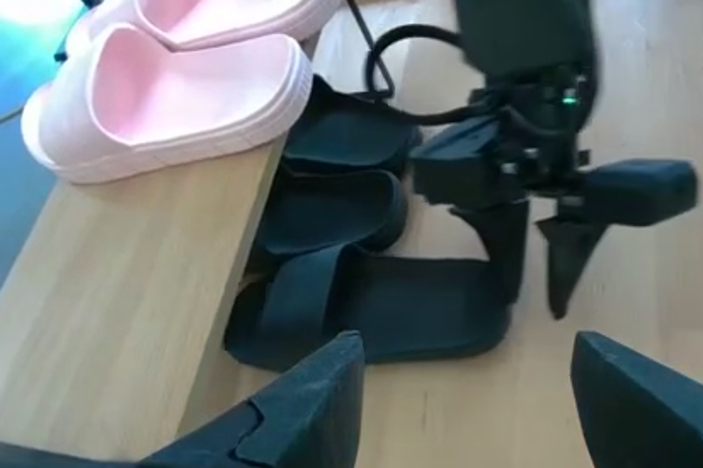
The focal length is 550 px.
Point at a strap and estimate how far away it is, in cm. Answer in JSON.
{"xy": [297, 302], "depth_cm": 46.8}
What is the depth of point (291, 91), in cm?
35.3
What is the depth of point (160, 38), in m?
0.40
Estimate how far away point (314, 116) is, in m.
0.57
